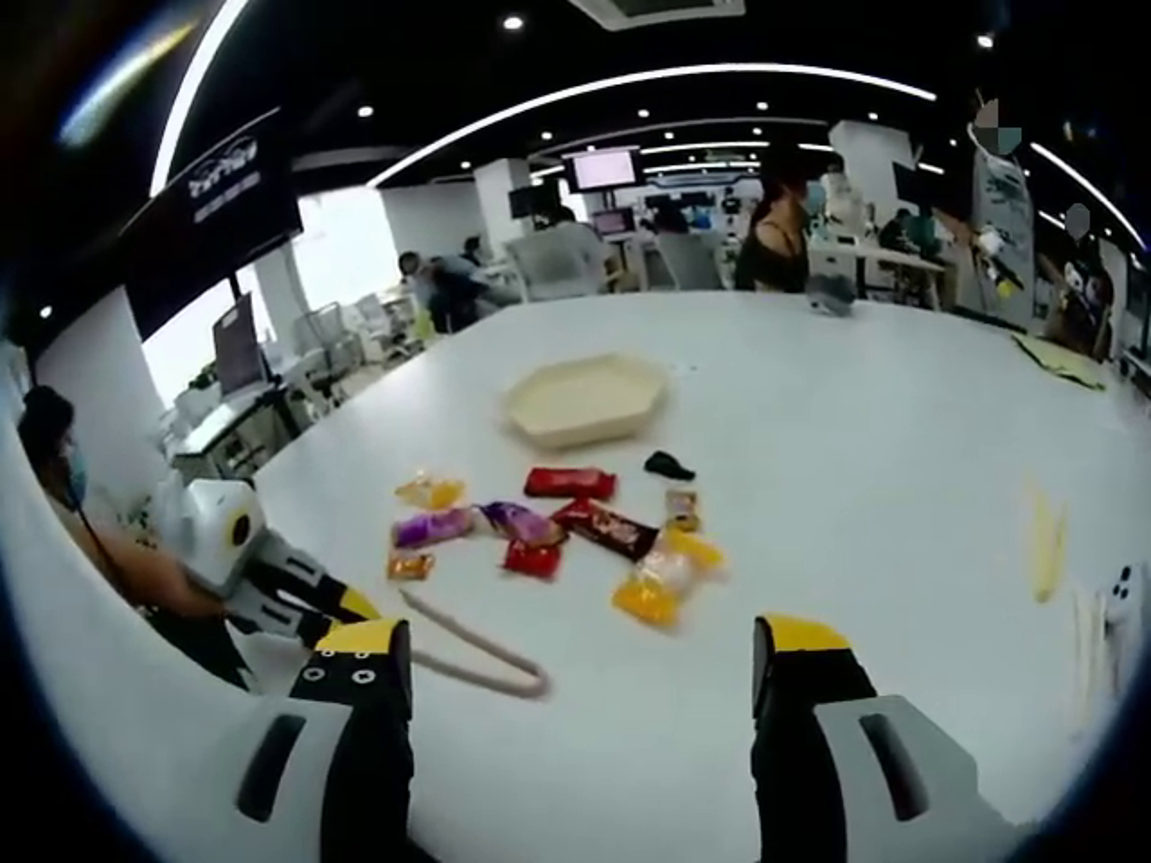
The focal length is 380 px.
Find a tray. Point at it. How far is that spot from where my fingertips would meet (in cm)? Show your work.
Where the fingertips would meet: pixel (613, 600), depth ≈ 12.8 cm
Tray: pixel (601, 396), depth ≈ 49.3 cm
Ahead = object depth − fingertip depth = 49.3 − 12.8 = 36.5 cm
Right of the fingertips ≈ 1.4 cm
Down from the fingertips ≈ -11.9 cm
Straight-line distance = √(ahead² + right² + down²) = √(36.5² + 1.4² + (-11.9)²) = 38.4 cm
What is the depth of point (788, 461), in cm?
32.5
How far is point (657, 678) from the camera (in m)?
0.188
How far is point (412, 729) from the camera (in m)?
0.172
